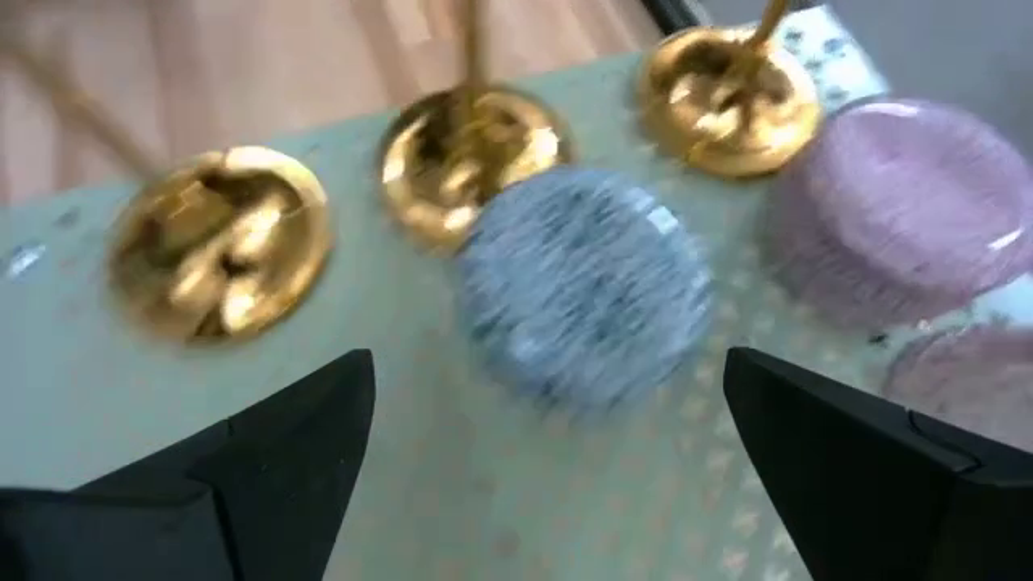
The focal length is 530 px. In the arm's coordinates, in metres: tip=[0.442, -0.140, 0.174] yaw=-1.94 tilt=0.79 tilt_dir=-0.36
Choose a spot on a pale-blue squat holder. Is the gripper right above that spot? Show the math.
Pale-blue squat holder: pixel (583, 299)
Where the gripper would land: (562, 390)
Offset right in the image ≈ 0.005 m
Offset up in the image ≈ 0.020 m
Image right, in the arm's axes = (cos(yaw), sin(yaw)) = (cos(-1.94), sin(-1.94)) = (-0.361, -0.933)
Image up, in the arm's axes = (-sin(yaw), cos(yaw)) = (0.933, -0.361)
Move = offset right × image right + offset up × image up = 0.005 × (-0.361, -0.933) + 0.020 × (0.933, -0.361) = (0.017, -0.012) m
Goal = tip + move = (0.442, -0.140) + (0.017, -0.012) = (0.459, -0.152) m
Distance to move = √(0.017² + (-0.012)²) = 0.021 m
Lined up (within 0.02 m)? 0.021 ≥ 0.02, so no
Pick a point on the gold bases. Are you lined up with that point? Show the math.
Gold bases: pixel (226, 242)
Where the gripper would land: (562, 390)
Offset right in the image ≈ -0.098 m
Offset up in the image ≈ 0.050 m
Image right, in the arm's axes = (cos(yaw), sin(yaw)) = (cos(-1.94), sin(-1.94)) = (-0.361, -0.933)
Image up, in the arm's axes = (-sin(yaw), cos(yaw)) = (0.933, -0.361)
Move = offset right × image right + offset up × image up = -0.098 × (-0.361, -0.933) + 0.050 × (0.933, -0.361) = (0.082, 0.073) m
Goal = tip + move = (0.442, -0.140) + (0.082, 0.073) = (0.524, -0.067) m
Distance to move = √(0.082² + 0.073²) = 0.110 m
Lined up (within 0.02 m)? 0.110 ≥ 0.02, so no
